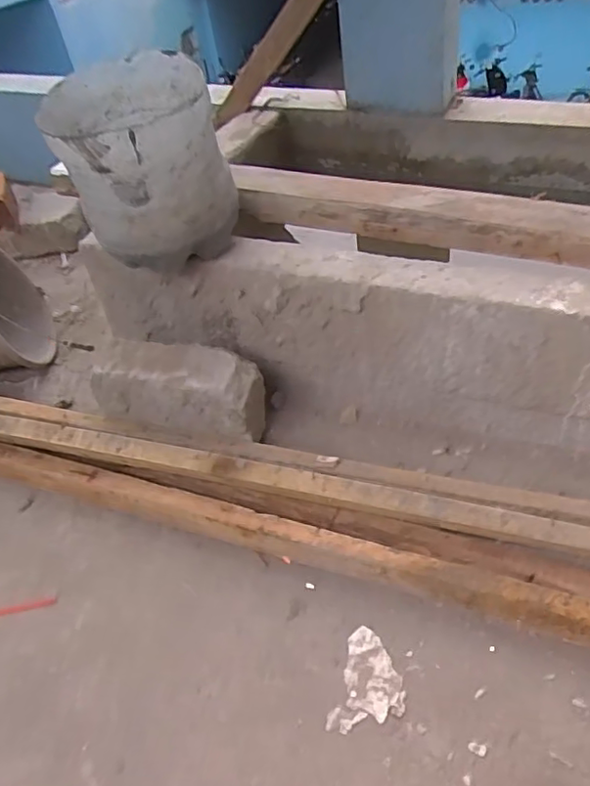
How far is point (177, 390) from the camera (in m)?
1.025
